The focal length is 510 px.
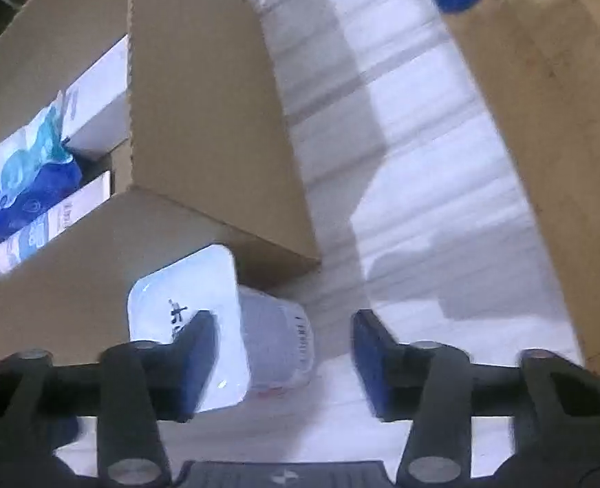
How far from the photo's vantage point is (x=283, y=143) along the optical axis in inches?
10.25

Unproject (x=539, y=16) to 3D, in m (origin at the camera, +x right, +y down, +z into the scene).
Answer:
(0.361, -0.331, 0.654)

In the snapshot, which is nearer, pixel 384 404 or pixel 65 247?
pixel 384 404

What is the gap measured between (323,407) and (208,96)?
0.478 ft

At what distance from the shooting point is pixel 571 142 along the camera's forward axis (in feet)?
1.96

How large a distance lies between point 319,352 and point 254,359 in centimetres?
5.3

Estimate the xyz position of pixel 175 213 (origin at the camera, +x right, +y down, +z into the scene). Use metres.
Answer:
(-0.044, -0.010, 0.177)

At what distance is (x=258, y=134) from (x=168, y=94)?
0.06 meters

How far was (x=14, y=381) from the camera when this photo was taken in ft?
0.25

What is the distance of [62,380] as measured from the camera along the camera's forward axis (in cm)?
7.8

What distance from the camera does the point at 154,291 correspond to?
0.21 metres

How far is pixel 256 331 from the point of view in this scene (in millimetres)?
188

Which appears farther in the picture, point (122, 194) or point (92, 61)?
point (92, 61)

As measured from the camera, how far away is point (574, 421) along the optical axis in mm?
65

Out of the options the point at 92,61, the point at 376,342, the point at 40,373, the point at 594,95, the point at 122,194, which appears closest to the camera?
the point at 40,373

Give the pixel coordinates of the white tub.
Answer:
(221,322)

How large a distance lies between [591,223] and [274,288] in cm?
48.6

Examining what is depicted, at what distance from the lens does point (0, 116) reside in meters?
0.37

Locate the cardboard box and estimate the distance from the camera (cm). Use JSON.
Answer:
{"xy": [207, 116], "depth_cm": 21.0}
